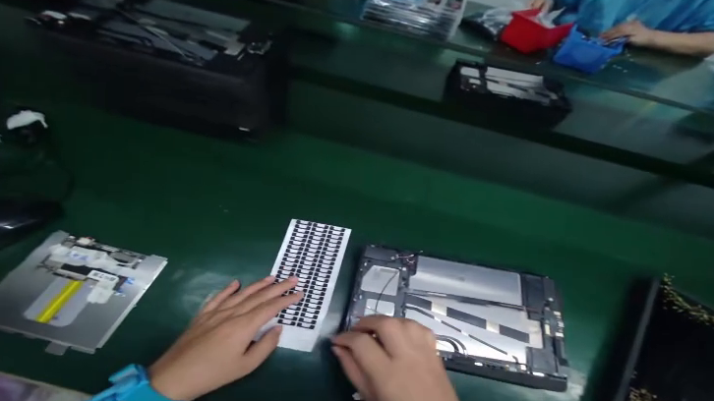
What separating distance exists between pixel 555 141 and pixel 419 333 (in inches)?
21.29

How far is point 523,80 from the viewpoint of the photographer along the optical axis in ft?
2.343

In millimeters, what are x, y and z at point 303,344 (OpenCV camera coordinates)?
(-51, 186, 270)

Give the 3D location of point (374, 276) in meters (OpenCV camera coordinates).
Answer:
(0.019, 0.113, 0.333)

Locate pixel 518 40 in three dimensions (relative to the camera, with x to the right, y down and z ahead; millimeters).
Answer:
(357, -465, 830)

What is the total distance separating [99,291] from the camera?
0.904 ft

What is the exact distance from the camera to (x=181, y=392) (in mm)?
190

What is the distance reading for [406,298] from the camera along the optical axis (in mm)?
325

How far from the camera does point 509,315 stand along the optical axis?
0.337 metres

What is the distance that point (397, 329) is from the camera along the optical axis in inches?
11.79

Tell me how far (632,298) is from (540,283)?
158 millimetres

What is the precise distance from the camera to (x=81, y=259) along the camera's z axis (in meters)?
0.291

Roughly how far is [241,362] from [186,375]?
41 millimetres

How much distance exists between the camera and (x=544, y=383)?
297 millimetres

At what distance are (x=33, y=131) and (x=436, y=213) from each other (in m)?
0.555

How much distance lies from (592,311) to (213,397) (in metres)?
0.459

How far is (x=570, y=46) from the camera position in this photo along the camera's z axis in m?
0.840
